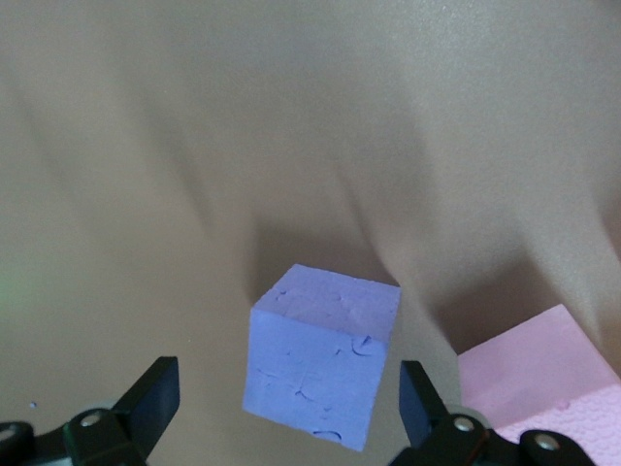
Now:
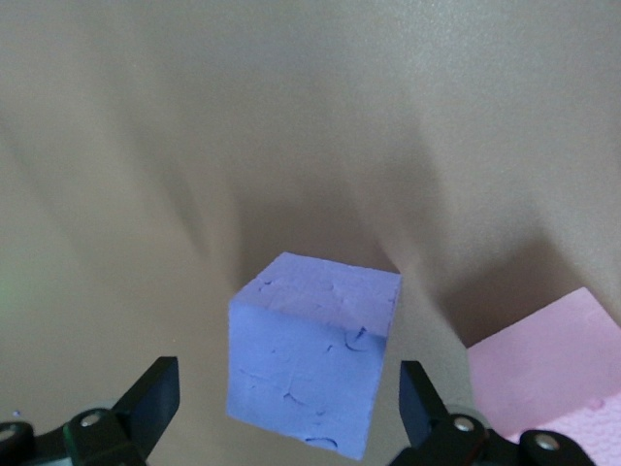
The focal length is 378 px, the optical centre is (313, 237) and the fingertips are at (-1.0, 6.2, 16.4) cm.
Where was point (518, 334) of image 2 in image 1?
[503, 343]
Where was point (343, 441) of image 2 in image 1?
[347, 434]
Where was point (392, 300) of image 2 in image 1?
[393, 311]
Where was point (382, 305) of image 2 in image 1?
[385, 315]
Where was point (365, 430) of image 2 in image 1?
[366, 425]
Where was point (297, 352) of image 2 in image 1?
[309, 355]
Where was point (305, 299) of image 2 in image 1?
[316, 308]
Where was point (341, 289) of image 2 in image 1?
[347, 300]
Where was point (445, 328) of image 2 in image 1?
[439, 337]
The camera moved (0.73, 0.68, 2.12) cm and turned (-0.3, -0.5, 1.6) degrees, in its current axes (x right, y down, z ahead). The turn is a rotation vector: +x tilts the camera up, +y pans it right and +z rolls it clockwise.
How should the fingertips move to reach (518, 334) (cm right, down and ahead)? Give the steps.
Match in image 1: (503, 343)
Lens distortion: small
Without the rotation = (503, 343) rotated by (0.3, 0.5, -1.6) degrees = (510, 336)
Shift in x = 510 − 518 = -8 px, too small to triangulate
Depth ≈ 16.6 cm
Right of the camera = (x − centre x) × depth / focal length = (518 − 313) × 16.6 / 378 = 9.0 cm
Down from the camera = (y − centre y) × depth / focal length = (334 − 237) × 16.6 / 378 = 4.3 cm
From the fingertips = (right, down, depth) − fingertips = (9.0, 4.3, 16.6) − (-1.0, 6.2, 16.4) = (10.0, -1.9, 0.2) cm
Between the fingers? no
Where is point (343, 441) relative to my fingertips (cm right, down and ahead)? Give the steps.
Match in image 1: (347, 434)
Lens distortion: small
Without the rotation = (347, 434) rotated by (0.3, 0.5, -1.6) degrees = (356, 431)
Shift in x = 356 − 343 = 13 px
Pixels from centre = 356 − 313 = 43 px
Depth = (focal length × move right − pixels from centre × move ahead) / shift = (378 × 0.73 − 43 × 2.12) / 13 = (275.94 − 91.16) / 13 = 184.78 / 13 = 14.2 cm
Right of the camera = (x − centre x) × depth / focal length = (343 − 313) × 14.2 / 378 = 1.1 cm
Down from the camera = (y − centre y) × depth / focal length = (441 − 237) × 14.2 / 378 = 7.7 cm
From the fingertips = (right, down, depth) − fingertips = (1.1, 7.7, 14.2) − (-1.0, 6.2, 16.4) = (2.1, 1.5, -2.2) cm
Between the fingers? maybe
